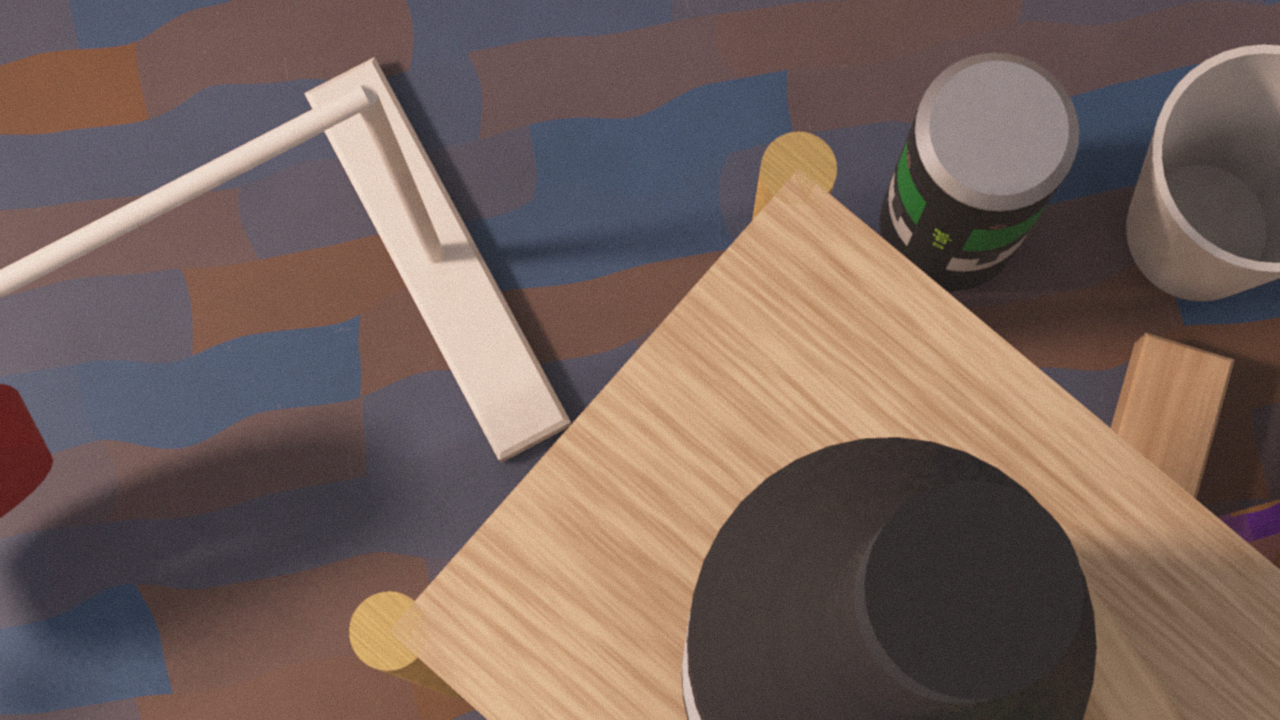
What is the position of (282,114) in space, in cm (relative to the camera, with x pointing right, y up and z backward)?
(-13.8, 9.4, -88.3)

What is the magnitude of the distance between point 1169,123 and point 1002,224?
0.266 ft

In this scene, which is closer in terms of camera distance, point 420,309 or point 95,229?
point 95,229

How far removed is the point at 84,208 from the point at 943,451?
0.53m

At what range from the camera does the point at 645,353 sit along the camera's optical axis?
62.7cm

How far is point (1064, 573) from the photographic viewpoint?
31.5 centimetres

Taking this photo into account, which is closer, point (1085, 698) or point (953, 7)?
point (1085, 698)

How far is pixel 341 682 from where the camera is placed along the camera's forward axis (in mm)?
844

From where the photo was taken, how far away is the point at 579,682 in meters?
0.61

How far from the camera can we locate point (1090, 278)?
0.87 metres

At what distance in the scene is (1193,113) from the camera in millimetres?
814

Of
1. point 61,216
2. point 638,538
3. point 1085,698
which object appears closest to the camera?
point 1085,698

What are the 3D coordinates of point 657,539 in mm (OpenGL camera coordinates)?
(5, -48, -618)

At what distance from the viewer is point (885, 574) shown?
31.5cm

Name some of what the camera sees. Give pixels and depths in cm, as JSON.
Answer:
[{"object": "block", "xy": [1172, 406], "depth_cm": 83.6}, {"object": "cup", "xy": [1213, 180], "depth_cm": 87.0}]

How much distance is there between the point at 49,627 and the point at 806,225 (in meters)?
0.37

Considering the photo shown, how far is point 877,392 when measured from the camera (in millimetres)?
624

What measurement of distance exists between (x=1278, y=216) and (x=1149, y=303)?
57 mm
